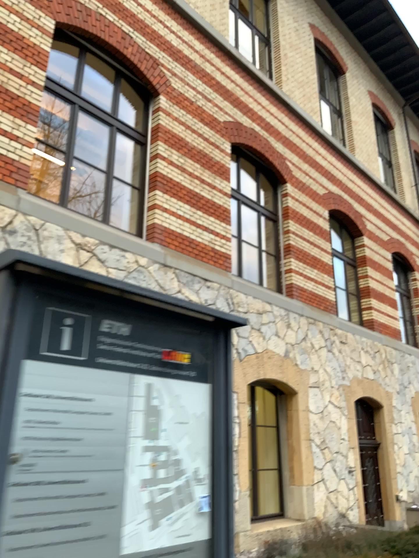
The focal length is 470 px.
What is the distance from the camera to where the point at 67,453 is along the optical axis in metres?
1.47

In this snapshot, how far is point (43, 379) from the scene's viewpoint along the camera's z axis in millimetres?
1467

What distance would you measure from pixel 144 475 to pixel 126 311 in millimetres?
590

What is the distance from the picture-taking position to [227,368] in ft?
6.78

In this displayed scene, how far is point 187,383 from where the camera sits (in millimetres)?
1928

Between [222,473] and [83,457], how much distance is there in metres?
0.65

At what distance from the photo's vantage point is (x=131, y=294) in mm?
1736

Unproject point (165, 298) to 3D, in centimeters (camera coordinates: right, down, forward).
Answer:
(-17, 10, 183)

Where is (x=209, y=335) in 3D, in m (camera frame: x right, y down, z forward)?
(0.00, 0.28, 2.08)

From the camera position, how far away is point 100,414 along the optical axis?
159 cm

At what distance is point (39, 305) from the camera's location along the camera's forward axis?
59.2 inches

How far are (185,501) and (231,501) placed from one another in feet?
0.72

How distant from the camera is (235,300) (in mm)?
2236

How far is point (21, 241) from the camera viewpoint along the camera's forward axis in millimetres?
4562

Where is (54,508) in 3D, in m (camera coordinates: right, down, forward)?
(-0.46, 0.70, 1.39)
